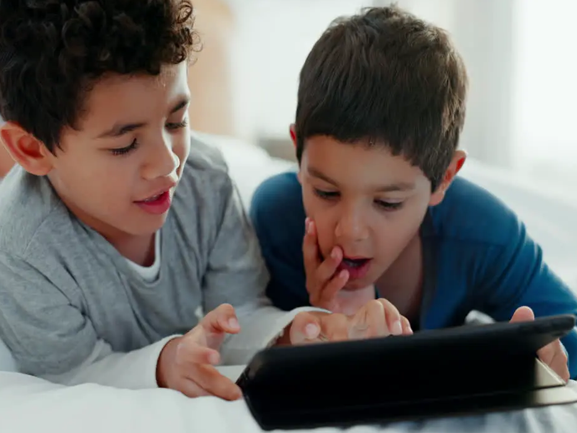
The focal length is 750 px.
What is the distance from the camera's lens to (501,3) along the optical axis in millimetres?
1982

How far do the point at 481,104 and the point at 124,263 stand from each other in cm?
139

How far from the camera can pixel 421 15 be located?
2.03 metres

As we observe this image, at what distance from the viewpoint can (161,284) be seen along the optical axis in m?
1.00

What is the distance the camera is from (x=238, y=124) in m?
1.92

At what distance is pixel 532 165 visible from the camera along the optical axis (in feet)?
6.65

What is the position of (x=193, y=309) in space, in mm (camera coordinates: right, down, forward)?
(-137, 132, 1060)

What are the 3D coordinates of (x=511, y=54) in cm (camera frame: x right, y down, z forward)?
(59, -43, 200)

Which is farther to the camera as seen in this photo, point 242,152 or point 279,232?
point 242,152

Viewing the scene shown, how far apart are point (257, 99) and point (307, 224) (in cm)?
106

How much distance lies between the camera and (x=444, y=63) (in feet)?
3.07

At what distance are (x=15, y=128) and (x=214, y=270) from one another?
0.35 m

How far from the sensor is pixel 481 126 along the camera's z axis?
6.85 ft

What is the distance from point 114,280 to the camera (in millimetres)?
961

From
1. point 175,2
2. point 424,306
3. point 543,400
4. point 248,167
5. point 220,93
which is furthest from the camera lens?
point 220,93

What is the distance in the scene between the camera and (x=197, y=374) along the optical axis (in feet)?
2.61

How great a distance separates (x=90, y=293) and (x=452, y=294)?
1.65 feet

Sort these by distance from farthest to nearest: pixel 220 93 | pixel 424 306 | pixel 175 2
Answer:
pixel 220 93
pixel 424 306
pixel 175 2

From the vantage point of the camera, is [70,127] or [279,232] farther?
[279,232]

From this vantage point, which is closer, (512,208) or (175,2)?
(175,2)

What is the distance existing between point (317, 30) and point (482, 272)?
113 centimetres

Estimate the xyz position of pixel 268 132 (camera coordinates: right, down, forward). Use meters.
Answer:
(-0.06, -0.23, 2.02)

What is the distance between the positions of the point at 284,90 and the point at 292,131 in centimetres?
104
